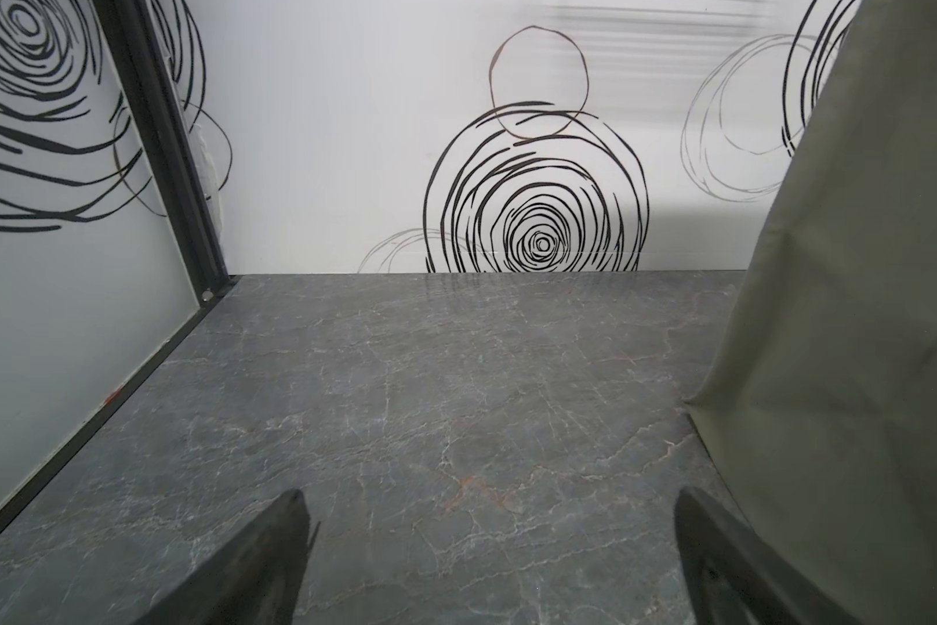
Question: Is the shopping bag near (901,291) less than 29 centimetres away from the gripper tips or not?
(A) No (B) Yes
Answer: B

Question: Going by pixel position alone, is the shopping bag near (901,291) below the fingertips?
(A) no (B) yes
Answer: A

